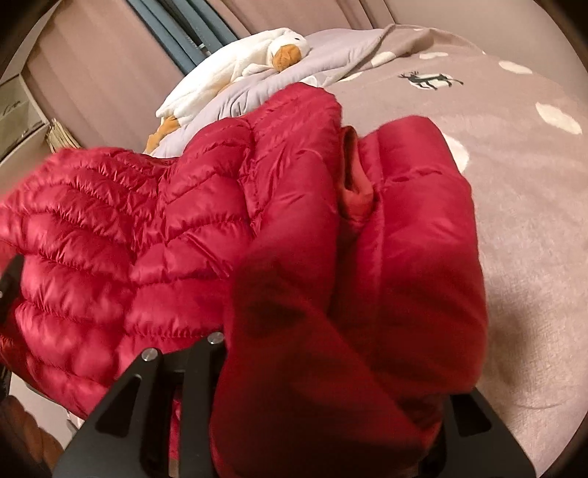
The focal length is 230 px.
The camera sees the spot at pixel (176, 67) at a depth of 35.2 inches.
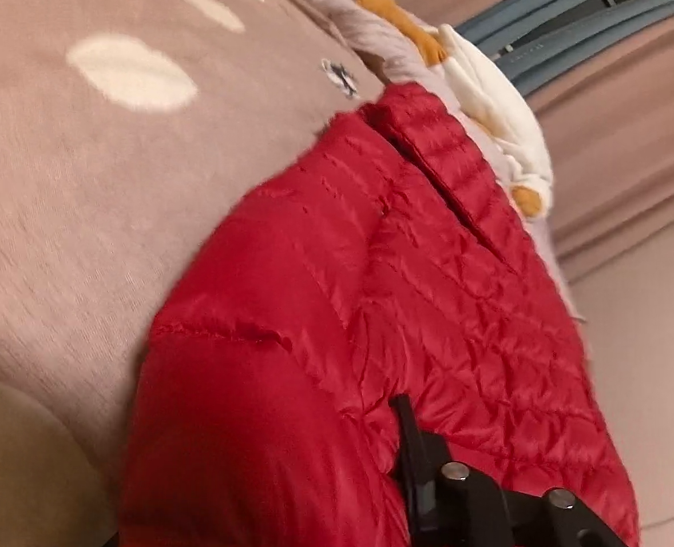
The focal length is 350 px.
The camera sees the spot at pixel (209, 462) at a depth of 2.1 inches.
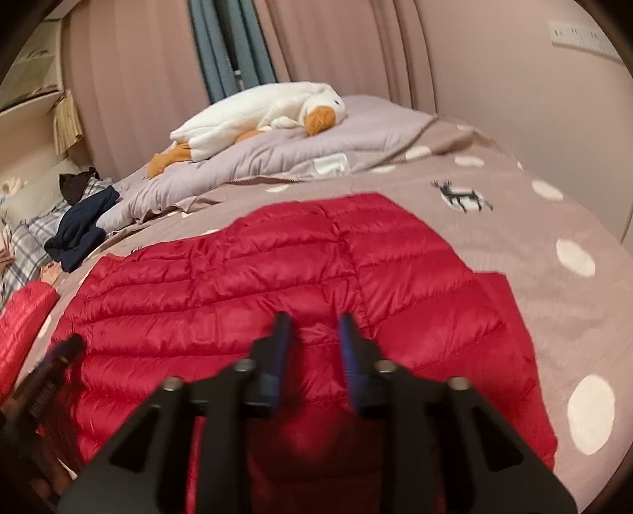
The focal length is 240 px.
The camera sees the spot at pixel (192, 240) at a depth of 7.4 inches.
